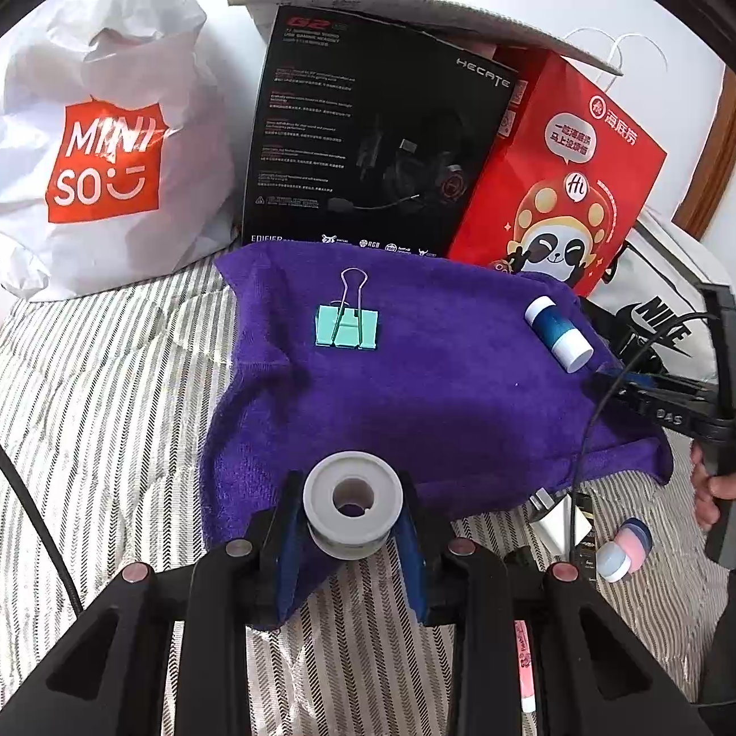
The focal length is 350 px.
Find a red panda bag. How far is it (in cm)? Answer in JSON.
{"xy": [569, 175], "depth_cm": 24.6}
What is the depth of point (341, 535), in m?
0.09
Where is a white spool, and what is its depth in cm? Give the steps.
Position in the image: (352, 491)
Edge pixels: (307, 517), (402, 491)
Apparent size = √((402 - 307)² + (517 - 491)²) = 98 px
Real size ≈ 2.8 cm
Distance = focal length · real size / apparent size = 350 · 2.8 / 98 = 10.0 cm
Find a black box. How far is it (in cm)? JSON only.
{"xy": [377, 123], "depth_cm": 21.7}
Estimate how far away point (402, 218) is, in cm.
29.3
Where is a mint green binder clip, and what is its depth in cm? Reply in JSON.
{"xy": [342, 325], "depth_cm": 23.1}
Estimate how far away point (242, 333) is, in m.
0.19
